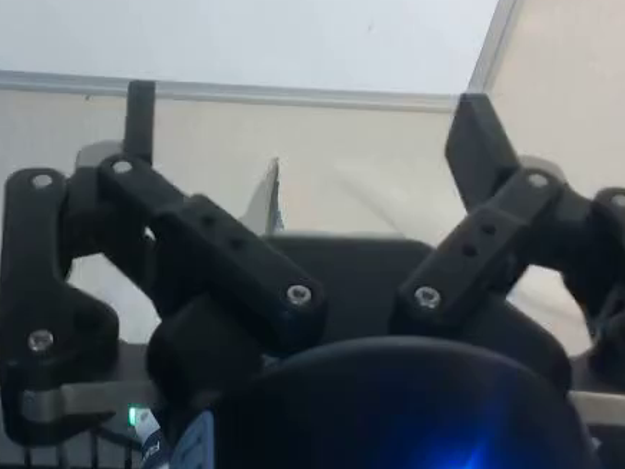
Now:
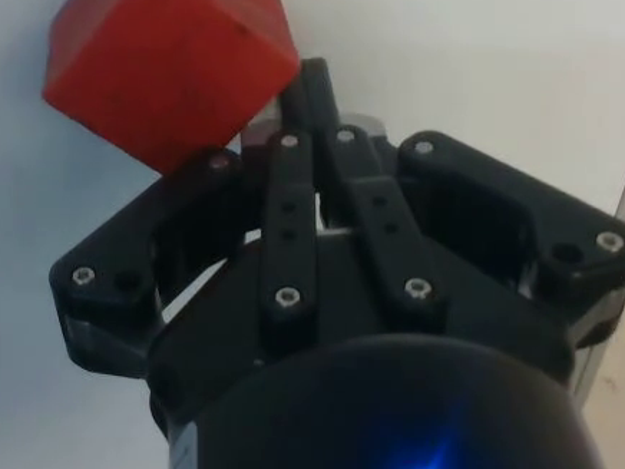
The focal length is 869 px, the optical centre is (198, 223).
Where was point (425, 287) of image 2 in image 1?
moved
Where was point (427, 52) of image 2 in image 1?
out of view
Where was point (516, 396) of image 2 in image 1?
on the gripper
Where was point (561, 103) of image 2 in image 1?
out of view
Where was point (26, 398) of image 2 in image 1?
out of view
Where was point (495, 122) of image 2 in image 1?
out of view
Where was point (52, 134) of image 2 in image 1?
out of view
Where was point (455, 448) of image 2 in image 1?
on the gripper
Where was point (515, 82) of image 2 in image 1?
out of view
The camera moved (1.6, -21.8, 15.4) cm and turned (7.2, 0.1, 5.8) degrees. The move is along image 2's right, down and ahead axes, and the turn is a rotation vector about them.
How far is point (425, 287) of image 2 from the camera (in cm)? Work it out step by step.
Match in image 1: it moved, so can't triangulate
Estimated depth ≈ 14.0 cm
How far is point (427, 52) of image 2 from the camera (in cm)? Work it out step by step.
Match in image 1: out of view, so can't triangulate
Estimated depth ≈ 27.8 cm
